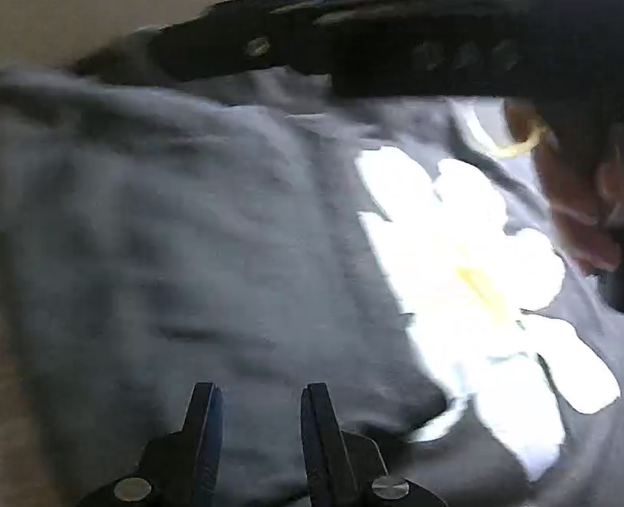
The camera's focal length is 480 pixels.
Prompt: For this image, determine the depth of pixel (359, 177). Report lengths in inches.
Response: about 10.7 inches

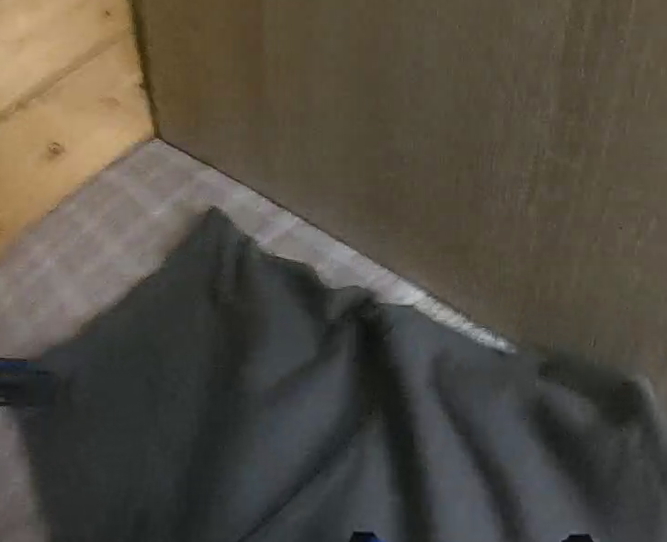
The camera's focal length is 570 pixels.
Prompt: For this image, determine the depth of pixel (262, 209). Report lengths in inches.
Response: about 13.4 inches

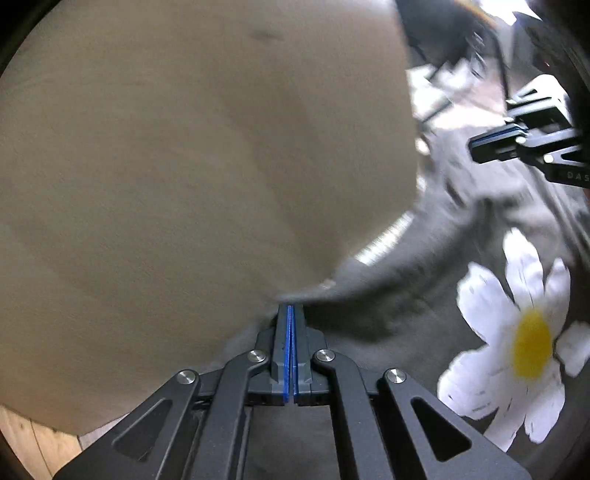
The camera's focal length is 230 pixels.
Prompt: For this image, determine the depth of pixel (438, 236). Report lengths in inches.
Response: about 6.2 inches

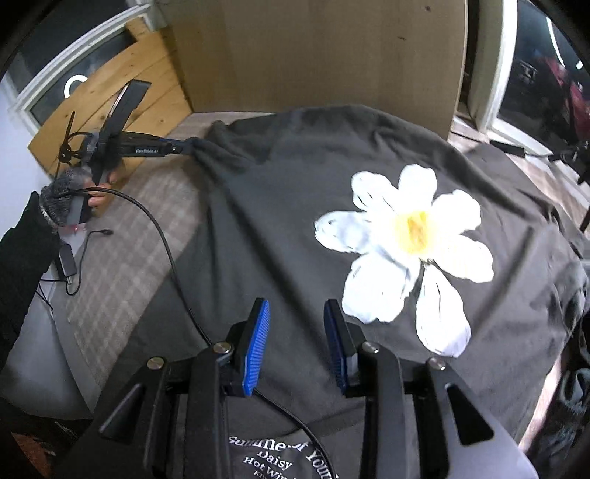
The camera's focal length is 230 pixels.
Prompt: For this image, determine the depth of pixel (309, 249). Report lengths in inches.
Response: about 9.5 inches

